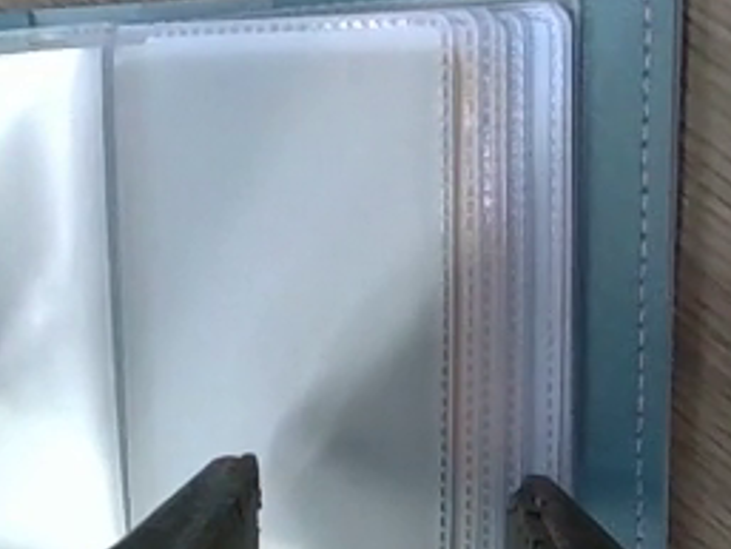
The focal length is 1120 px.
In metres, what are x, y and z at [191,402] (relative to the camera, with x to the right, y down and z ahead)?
(-0.026, 0.019, 0.168)

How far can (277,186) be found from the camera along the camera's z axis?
6.17 inches

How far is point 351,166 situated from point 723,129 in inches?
1.92

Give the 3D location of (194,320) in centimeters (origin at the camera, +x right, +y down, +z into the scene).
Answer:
(-2.5, 0.7, 16.6)

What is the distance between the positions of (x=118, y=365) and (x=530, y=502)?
0.075 metres

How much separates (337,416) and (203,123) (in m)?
0.046

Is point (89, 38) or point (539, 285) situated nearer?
point (539, 285)

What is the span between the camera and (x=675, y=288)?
149 millimetres

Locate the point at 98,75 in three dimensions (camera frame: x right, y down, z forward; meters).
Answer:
(-0.040, -0.029, 0.169)

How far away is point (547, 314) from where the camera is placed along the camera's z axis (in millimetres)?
147

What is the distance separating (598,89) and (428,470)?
0.055 meters

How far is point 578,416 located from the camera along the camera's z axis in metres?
0.150

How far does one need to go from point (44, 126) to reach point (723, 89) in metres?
0.101

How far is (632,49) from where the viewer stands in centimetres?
14.3

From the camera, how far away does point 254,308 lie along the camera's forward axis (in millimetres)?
161

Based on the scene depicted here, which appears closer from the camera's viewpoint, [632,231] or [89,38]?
[632,231]

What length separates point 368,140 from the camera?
150 millimetres

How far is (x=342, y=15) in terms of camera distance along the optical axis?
152 millimetres

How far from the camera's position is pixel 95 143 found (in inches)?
6.72
